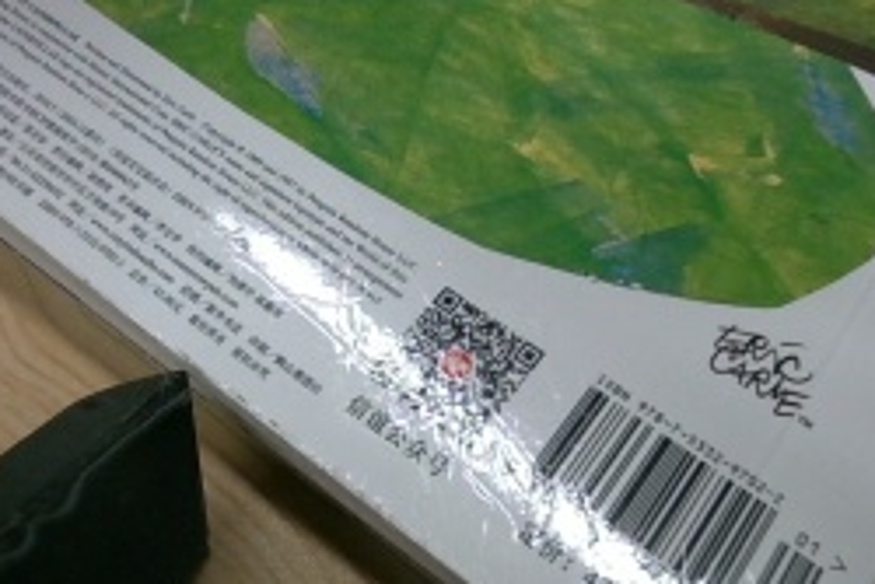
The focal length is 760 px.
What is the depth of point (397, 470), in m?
0.085
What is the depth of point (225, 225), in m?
0.098
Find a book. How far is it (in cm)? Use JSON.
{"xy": [568, 211], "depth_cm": 10.0}
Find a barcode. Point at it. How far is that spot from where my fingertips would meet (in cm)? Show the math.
Where the fingertips would meet: at (561, 393), depth ≈ 11.2 cm
Barcode: at (691, 515), depth ≈ 8.3 cm
Forward = object depth − fingertip depth = 8.3 − 11.2 = -2.9 cm
Right of the fingertips ≈ 1.2 cm
Down from the fingertips ≈ 1.2 cm
Straight-line distance = √(forward² + right² + down²) = √((-2.9)² + 1.2² + 1.2²) = 3.4 cm
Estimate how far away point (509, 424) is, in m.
0.087
